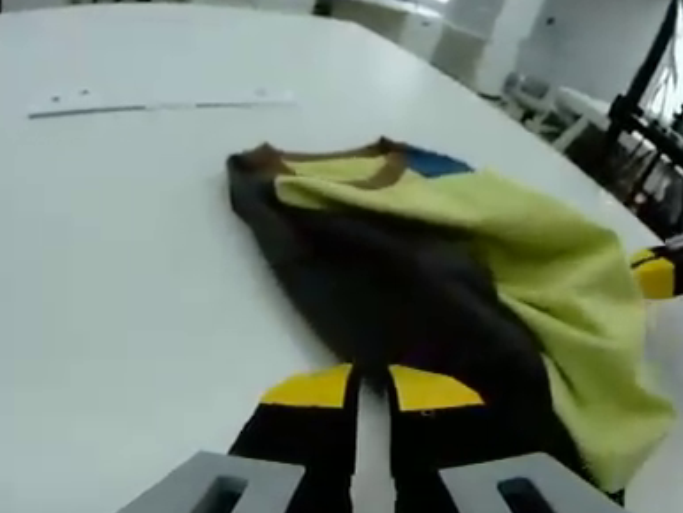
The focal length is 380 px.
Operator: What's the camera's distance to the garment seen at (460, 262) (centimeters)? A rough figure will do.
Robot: 18 centimeters from the camera.
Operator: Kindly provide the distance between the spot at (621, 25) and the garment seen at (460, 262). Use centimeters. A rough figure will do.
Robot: The distance is about 474 centimeters.
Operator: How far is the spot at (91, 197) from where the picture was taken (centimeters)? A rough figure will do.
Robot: Roughly 20 centimeters.
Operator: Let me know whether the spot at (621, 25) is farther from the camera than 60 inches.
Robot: Yes
